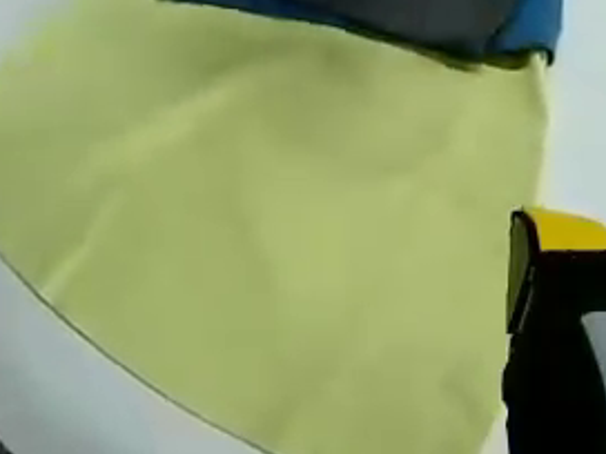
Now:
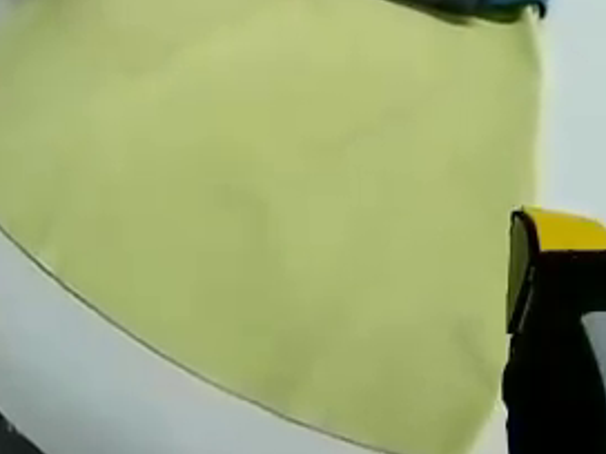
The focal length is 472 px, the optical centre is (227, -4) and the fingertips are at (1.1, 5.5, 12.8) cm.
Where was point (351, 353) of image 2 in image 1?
[345, 393]
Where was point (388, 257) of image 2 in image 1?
[385, 300]
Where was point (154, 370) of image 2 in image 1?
[151, 406]
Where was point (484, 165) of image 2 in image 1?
[485, 211]
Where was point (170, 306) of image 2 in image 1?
[168, 343]
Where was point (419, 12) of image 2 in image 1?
[428, 57]
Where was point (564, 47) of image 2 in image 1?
[572, 92]
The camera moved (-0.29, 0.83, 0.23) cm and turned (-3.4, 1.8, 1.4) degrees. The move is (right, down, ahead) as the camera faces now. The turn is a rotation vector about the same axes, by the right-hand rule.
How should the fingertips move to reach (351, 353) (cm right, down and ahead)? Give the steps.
In image 1: (345, 393)
Lens distortion: too large to triangulate
Estimated depth ≈ 13.8 cm
Right of the camera ≈ 4.7 cm
Down from the camera ≈ 13.8 cm
Offset = (right, down, depth) - fingertips = (4.7, 13.8, 13.8) - (1.1, 5.5, 12.8) = (3.6, 8.3, 1.0) cm
Between the fingers? no
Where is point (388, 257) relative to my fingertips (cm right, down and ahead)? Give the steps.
In image 1: (385, 300)
Lens distortion: too large to triangulate
Estimated depth ≈ 16.6 cm
Right of the camera ≈ 6.7 cm
Down from the camera ≈ 10.9 cm
Offset = (right, down, depth) - fingertips = (6.7, 10.9, 16.6) - (1.1, 5.5, 12.8) = (5.6, 5.4, 3.8) cm
Between the fingers? no
